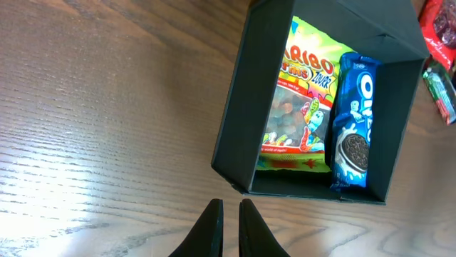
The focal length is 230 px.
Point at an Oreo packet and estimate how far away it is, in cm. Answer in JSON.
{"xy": [352, 125], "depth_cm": 28.5}
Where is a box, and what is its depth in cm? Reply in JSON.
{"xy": [372, 25], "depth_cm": 22.5}
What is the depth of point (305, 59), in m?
0.271
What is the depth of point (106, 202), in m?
0.222
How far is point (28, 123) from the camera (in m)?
0.189
